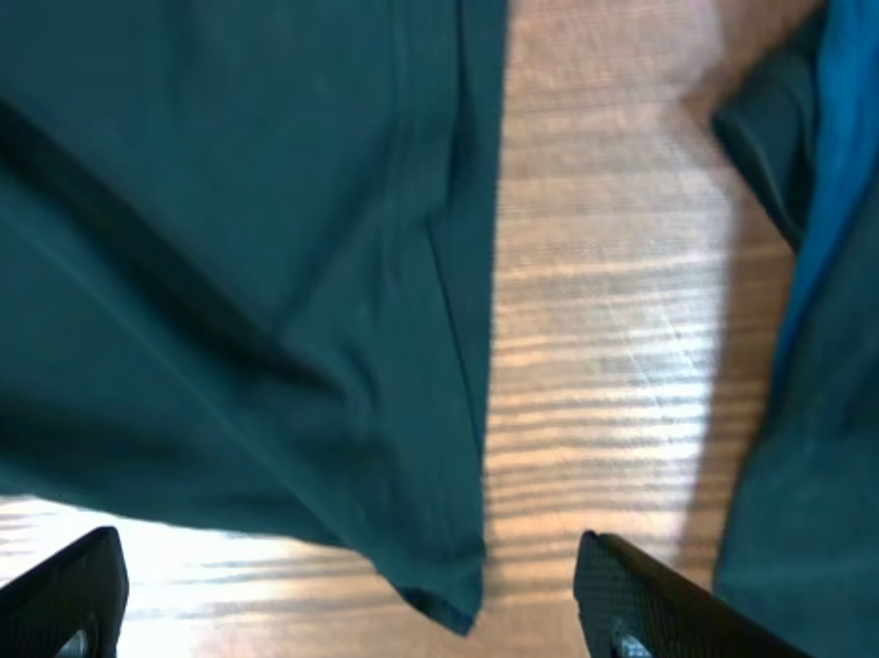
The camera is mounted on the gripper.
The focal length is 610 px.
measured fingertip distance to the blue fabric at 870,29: 7.1 inches.
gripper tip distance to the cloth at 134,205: 6.4 inches.
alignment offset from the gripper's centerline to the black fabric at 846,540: Right: 7.0 inches, then down: 3.6 inches.
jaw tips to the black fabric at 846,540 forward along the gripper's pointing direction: 4.0 inches.
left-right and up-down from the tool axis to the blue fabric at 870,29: Right: 5.0 inches, then up: 3.1 inches.
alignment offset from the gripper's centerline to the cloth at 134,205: Left: 3.2 inches, then up: 1.0 inches.
